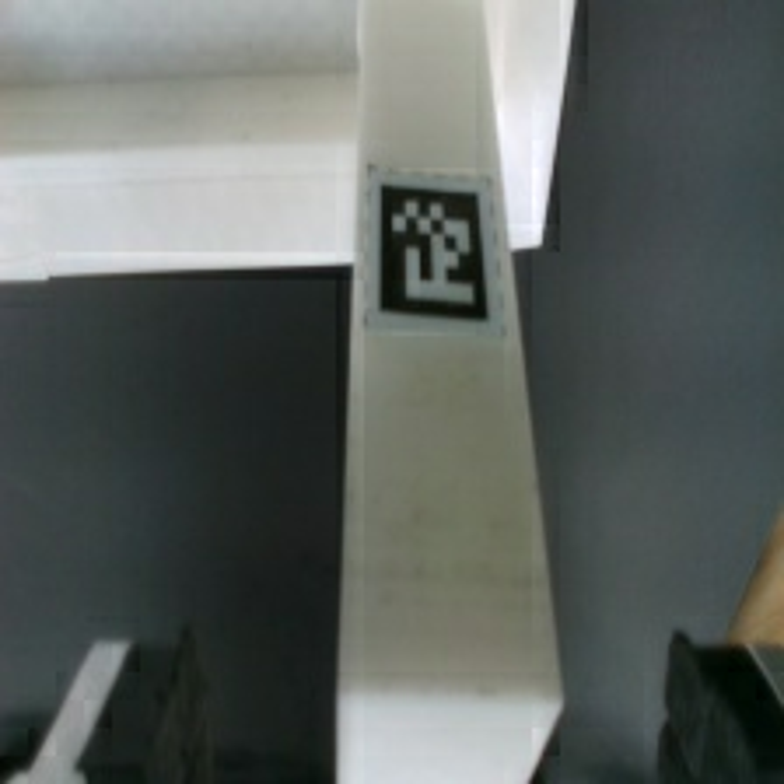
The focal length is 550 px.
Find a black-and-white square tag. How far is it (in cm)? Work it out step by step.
Pixel: (432, 250)
Edges: (369, 252), (495, 252)
Size in pixels = 495 - 369 = 126 px
Actual size ~ 2.5 cm
Distance = focal length * actual size / size in pixels = 550 * 2.5 / 126 = 10.9 cm
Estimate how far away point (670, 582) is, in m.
0.336
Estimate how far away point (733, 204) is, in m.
0.227
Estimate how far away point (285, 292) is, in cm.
23.7
